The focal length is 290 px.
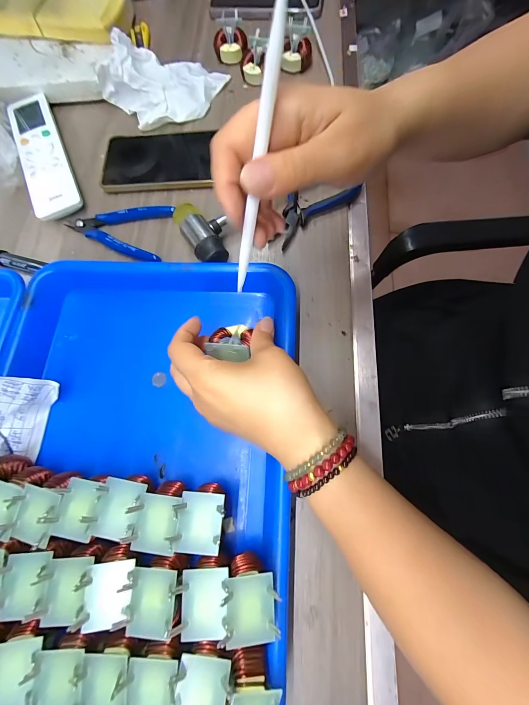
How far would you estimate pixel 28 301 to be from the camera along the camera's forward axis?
0.868 ft

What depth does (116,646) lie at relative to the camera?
188mm

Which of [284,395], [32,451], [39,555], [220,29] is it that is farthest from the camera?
[220,29]

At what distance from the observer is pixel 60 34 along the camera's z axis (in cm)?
35.5

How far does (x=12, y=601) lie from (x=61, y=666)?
0.050 metres

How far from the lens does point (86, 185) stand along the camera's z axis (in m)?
0.340

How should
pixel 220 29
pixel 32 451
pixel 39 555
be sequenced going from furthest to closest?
pixel 220 29 > pixel 32 451 > pixel 39 555

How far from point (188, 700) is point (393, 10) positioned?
6.308 feet

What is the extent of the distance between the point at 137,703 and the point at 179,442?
15.0 centimetres

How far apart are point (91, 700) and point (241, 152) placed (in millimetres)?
320

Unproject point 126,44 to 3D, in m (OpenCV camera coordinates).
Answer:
(-0.164, -0.368, 0.334)

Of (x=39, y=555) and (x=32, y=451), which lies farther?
(x=32, y=451)

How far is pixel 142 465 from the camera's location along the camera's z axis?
0.246m

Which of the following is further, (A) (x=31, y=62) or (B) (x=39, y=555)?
(A) (x=31, y=62)

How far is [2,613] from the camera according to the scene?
18.9 centimetres

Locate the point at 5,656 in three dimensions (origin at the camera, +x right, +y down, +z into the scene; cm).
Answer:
(-15.7, 18.5, 18.3)

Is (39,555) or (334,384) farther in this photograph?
(334,384)

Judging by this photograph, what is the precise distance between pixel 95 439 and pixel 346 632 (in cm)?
24.3

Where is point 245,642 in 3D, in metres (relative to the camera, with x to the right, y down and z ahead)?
(-0.011, 0.171, 0.176)

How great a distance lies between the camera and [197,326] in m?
0.224

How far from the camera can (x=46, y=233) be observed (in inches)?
12.46

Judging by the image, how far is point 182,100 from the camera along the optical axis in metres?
0.341

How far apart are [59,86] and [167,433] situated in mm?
445
